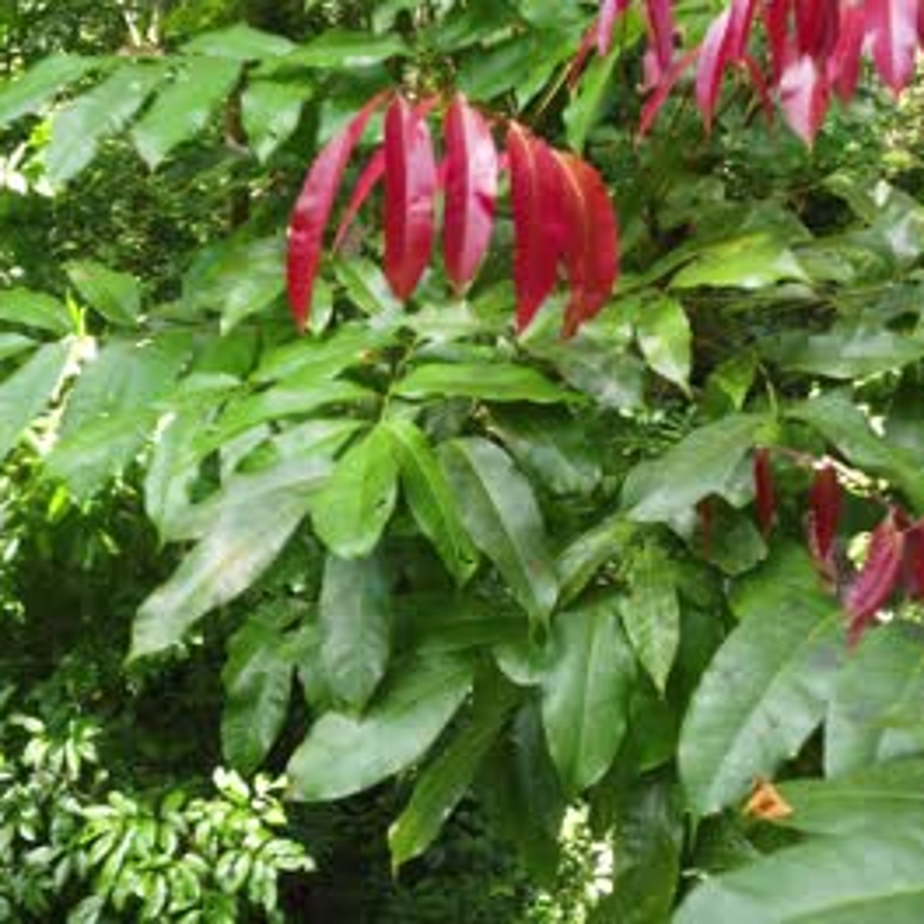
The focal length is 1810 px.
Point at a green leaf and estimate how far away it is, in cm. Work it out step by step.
Location: (761, 684)
Edges: (701, 813), (810, 561)
Span in the image = sqrt((810 - 701)**2 + (813 - 561)**2) = 275 px
Actual span ~ 14.5 cm
Depth = focal length * actual span / span in the image = 1810 * 14.5 / 275 = 95.4 cm
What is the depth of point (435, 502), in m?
0.999
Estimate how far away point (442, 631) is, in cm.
108.5
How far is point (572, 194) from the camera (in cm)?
90.2
